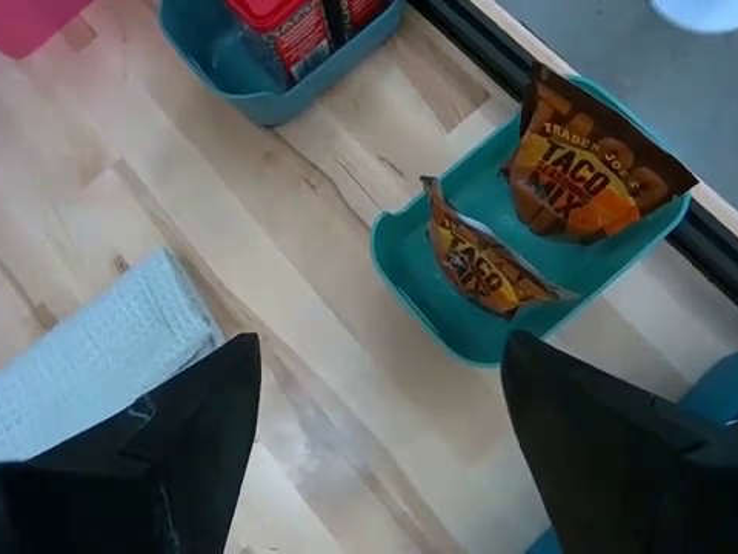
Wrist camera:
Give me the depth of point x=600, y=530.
0.076 meters

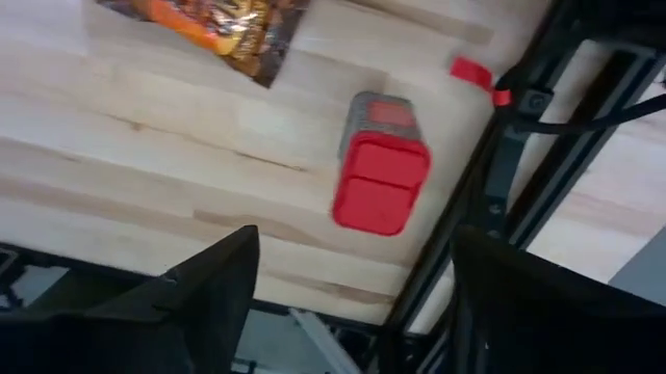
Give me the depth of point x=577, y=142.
0.232 meters

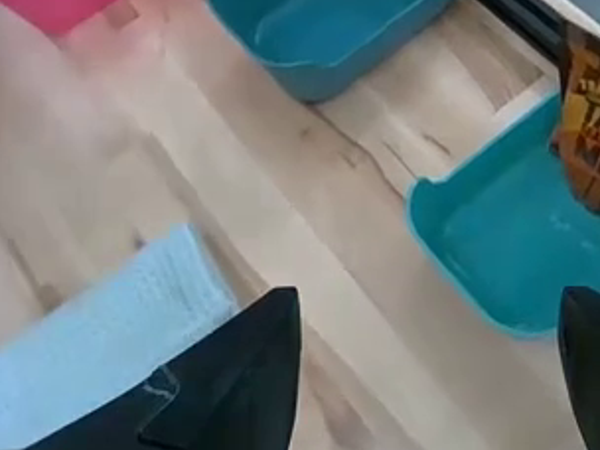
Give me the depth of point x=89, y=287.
0.427 meters

